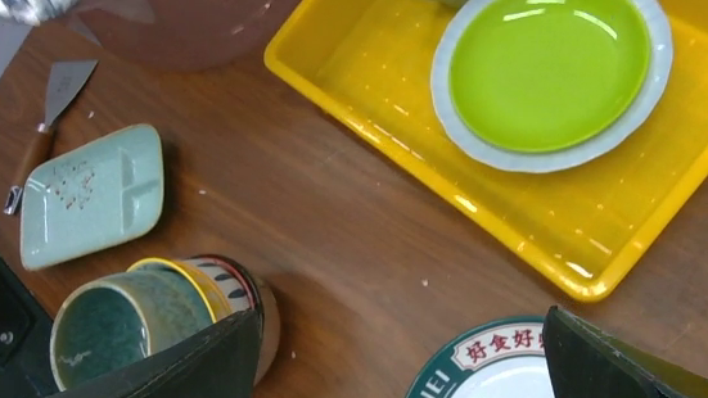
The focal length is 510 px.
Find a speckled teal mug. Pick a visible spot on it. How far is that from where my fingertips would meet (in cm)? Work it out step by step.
Where the fingertips would meet: at (399, 320), depth ≈ 14.9 cm
Speckled teal mug: at (118, 319), depth ≈ 40.0 cm
Forward = object depth - fingertip depth = 40.0 - 14.9 = 25.1 cm
Right of the fingertips ≈ -22.6 cm
Down from the fingertips ≈ 3.0 cm
Distance = √(forward² + right² + down²) = √(25.1² + (-22.6)² + 3.0²) = 33.9 cm
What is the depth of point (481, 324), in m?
0.409
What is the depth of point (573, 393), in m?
0.123
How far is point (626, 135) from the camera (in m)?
0.359
